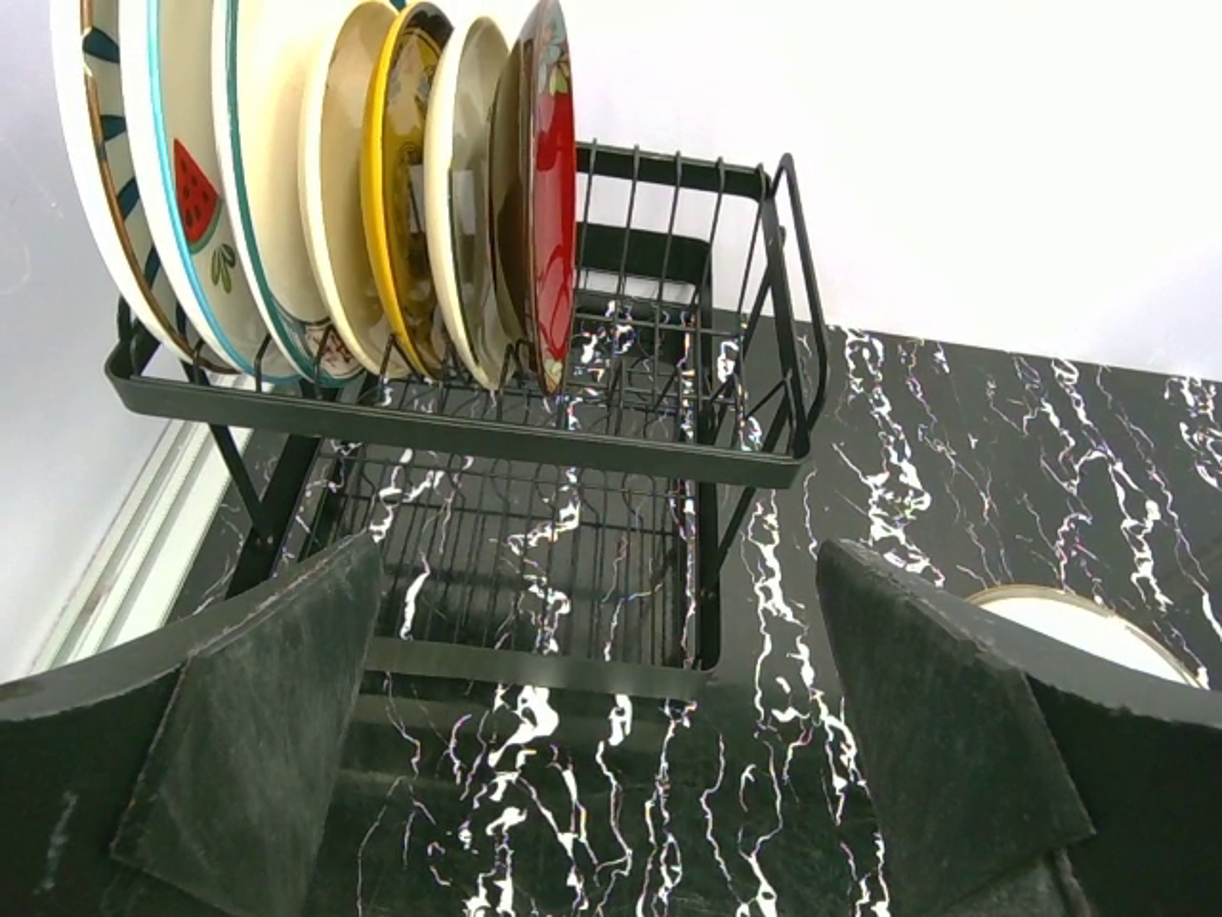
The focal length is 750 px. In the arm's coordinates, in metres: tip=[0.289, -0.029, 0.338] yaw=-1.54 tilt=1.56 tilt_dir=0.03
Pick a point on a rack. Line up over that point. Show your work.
Rack: at (558, 543)
Spot straight below the gripper: (526, 887)
Error right in the image ≈ 0.006 m
Error up in the image ≈ 0.221 m
Image right, in the arm's axes = (cos(yaw), sin(yaw)) = (cos(-1.54), sin(-1.54)) = (0.031, -1.000)
Image up, in the arm's axes = (-sin(yaw), cos(yaw)) = (1.000, 0.031)
Move = error right × image right + error up × image up = 0.006 × (0.031, -1.000) + 0.221 × (1.000, 0.031) = (0.221, 0.001) m
New position = tip + move = (0.289, -0.029) + (0.221, 0.001) = (0.510, -0.028) m
Distance to move = √(0.221² + 0.001²) = 0.221 m
Lined up to begin with (within 0.02 m)? 0.221 ≥ 0.02, so no
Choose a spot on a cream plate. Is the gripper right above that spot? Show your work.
Cream plate: at (346, 58)
Spot straight below the gripper: (526, 887)
Error right in the image ≈ -0.095 m
Error up in the image ≈ 0.195 m
Image right, in the arm's axes = (cos(yaw), sin(yaw)) = (cos(-1.54), sin(-1.54)) = (0.031, -1.000)
Image up, in the arm's axes = (-sin(yaw), cos(yaw)) = (1.000, 0.031)
Move = error right × image right + error up × image up = -0.095 × (0.031, -1.000) + 0.195 × (1.000, 0.031) = (0.192, 0.101) m
New position = tip + move = (0.289, -0.029) + (0.192, 0.101) = (0.481, 0.072) m
Distance to move = √(0.192² + 0.101²) = 0.217 m
Lined up (within 0.02 m)? 0.217 ≥ 0.02, so no
